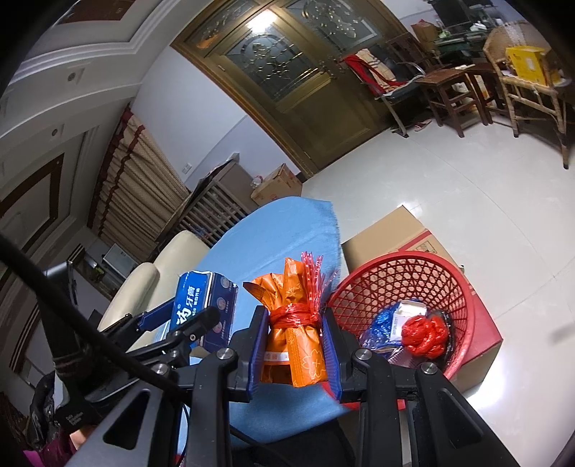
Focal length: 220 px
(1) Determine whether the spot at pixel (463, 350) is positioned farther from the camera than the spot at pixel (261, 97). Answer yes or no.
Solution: No
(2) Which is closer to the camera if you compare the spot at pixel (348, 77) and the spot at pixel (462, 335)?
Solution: spot at pixel (462, 335)
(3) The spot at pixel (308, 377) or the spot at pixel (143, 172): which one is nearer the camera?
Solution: spot at pixel (308, 377)
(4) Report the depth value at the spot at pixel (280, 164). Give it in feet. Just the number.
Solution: 8.5
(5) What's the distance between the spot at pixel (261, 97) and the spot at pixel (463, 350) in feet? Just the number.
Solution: 9.0
